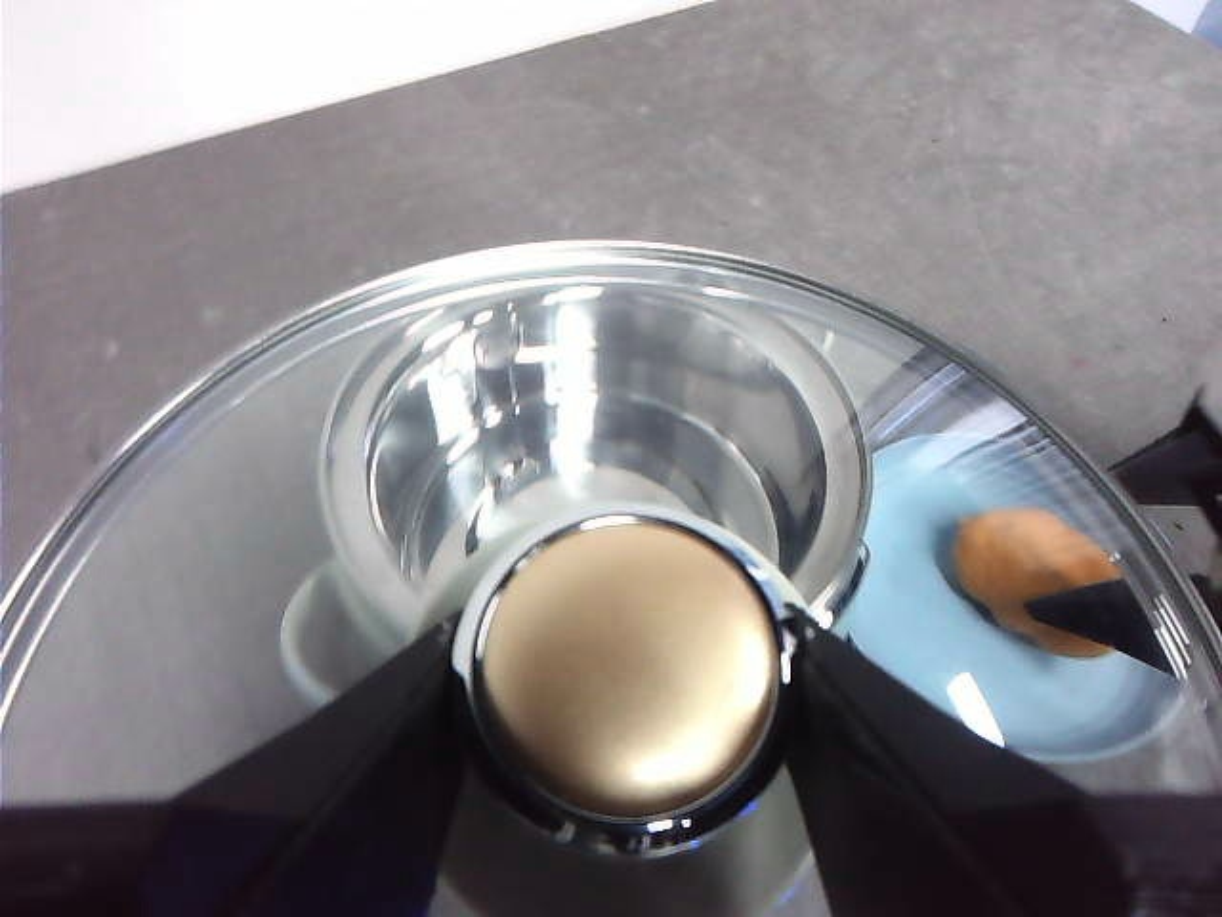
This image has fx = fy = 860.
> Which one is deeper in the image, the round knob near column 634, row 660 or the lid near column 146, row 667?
My answer is the lid.
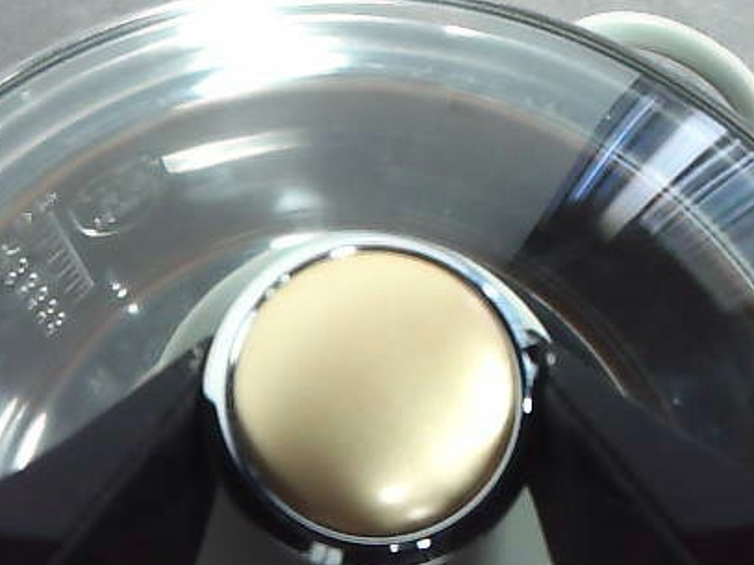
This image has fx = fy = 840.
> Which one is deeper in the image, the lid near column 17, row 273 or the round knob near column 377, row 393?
My answer is the lid.
